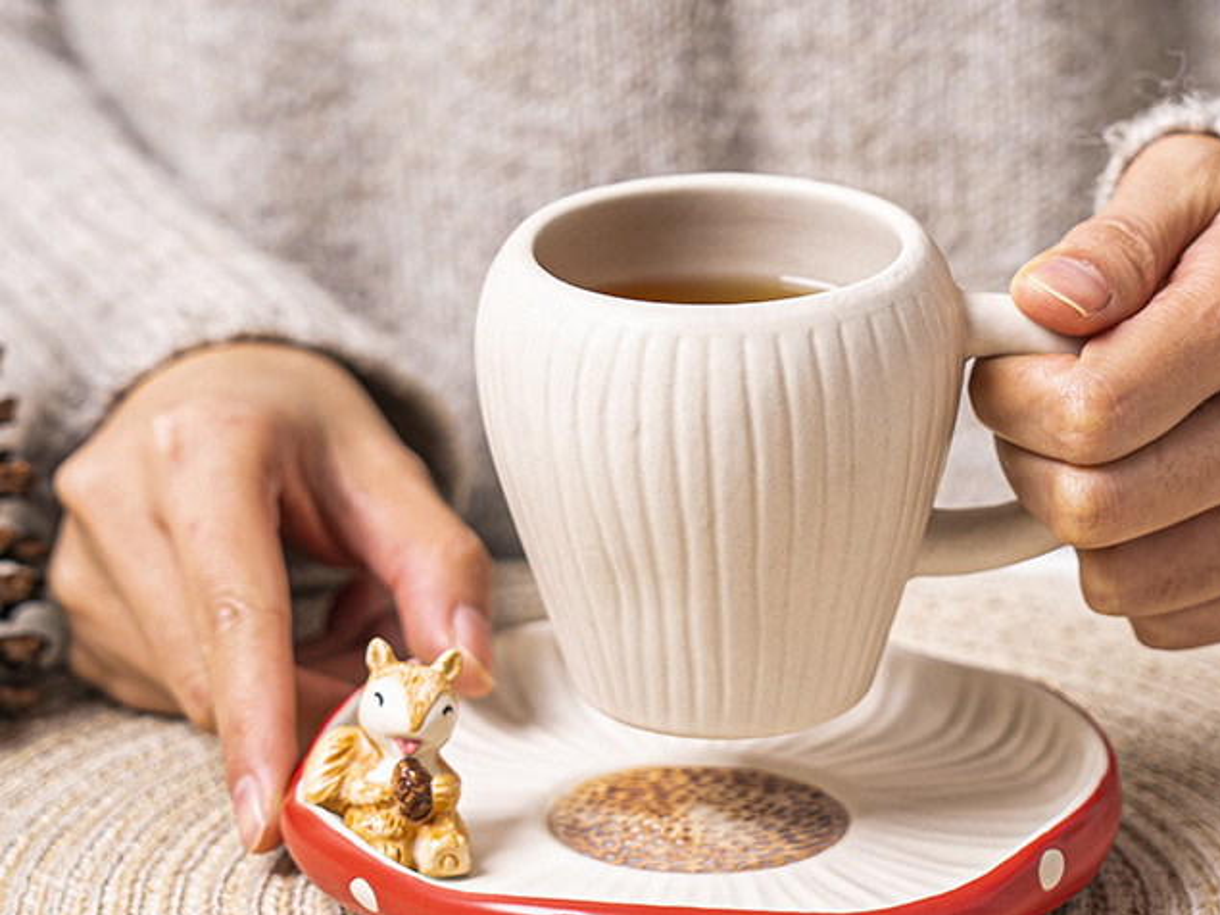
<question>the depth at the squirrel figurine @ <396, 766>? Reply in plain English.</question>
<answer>Close to 0.460 meters.</answer>
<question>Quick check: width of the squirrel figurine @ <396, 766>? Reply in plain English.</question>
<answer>Around 0.026 meters across.</answer>
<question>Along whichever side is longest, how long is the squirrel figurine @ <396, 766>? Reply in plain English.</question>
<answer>I make the squirrel figurine @ <396, 766> about 0.041 meters.</answer>
